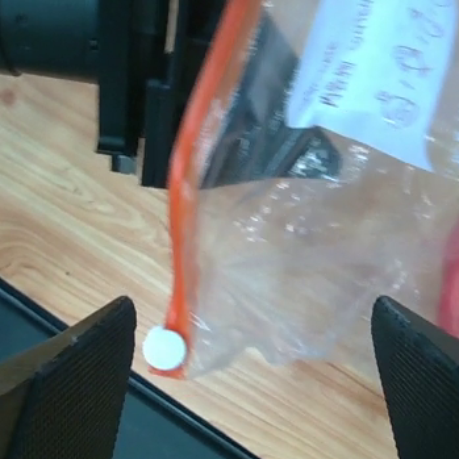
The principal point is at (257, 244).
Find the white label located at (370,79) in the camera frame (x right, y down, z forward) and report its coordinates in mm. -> [37, -54, 165]
